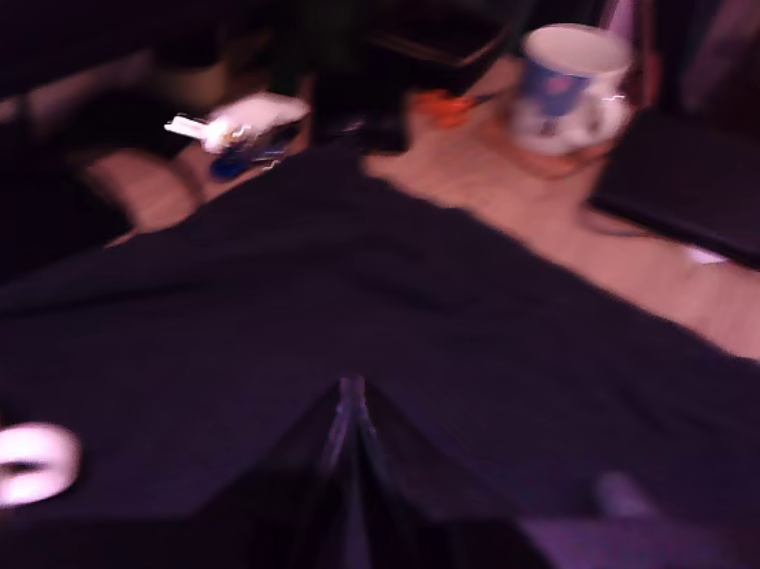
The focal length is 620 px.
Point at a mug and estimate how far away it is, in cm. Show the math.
Pixel: (570, 107)
Edges: (569, 150), (572, 24)
Span in the image = sqrt((572 - 569)^2 + (150 - 24)^2) = 126 px
Real span ≈ 10.7 cm
Distance = focal length * real span / span in the image = 620 * 10.7 / 126 = 52.7 cm
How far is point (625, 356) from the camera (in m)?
0.380
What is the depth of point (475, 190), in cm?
50.6
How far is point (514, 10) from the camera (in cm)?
93.7
